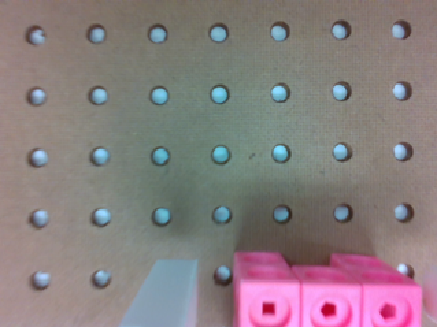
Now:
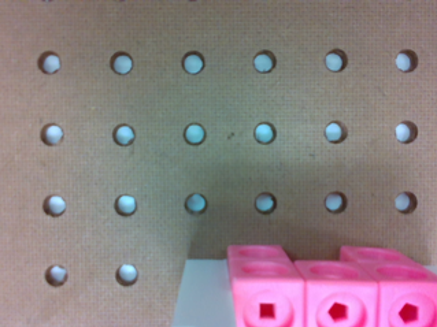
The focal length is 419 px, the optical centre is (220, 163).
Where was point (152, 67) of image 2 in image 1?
[185, 98]
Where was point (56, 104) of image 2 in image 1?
[103, 130]
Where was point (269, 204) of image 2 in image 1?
[285, 215]
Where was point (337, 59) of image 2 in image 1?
[343, 90]
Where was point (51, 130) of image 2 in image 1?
[99, 153]
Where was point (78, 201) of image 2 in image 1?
[121, 214]
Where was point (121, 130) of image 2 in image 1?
[157, 152]
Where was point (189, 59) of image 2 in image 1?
[216, 91]
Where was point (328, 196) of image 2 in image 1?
[336, 208]
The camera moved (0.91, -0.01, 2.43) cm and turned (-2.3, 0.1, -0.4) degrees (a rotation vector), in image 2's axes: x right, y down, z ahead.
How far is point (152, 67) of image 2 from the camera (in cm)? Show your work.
Match in image 1: (185, 98)
Lens distortion: small
Corrected for the turn = (185, 98) rotated by (2.3, -0.1, 0.4) degrees = (185, 80)
Disparity in x = 185 - 152 = 33 px
Pixels from centre = 185 - 220 = -35 px
Depth = (focal length * move right - pixels from centre * move ahead) / disparity = (419 * 0.91 - (-35) * 2.43) / 33 = (381.29 - (-85.05)) / 33 = 466.34 / 33 = 14.1 cm
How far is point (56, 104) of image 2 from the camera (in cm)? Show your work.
Match in image 1: (103, 130)
Lens distortion: small
Corrected for the turn = (103, 130) rotated by (2.3, -0.1, 0.4) degrees = (102, 112)
Disparity in x = 102 - 56 = 46 px
Pixels from centre = 102 - 220 = -118 px
Depth = (focal length * move right - pixels from centre * move ahead) / disparity = (419 * 0.91 - (-118) * 2.43) / 46 = (381.29 - (-286.74)) / 46 = 668.03 / 46 = 14.5 cm
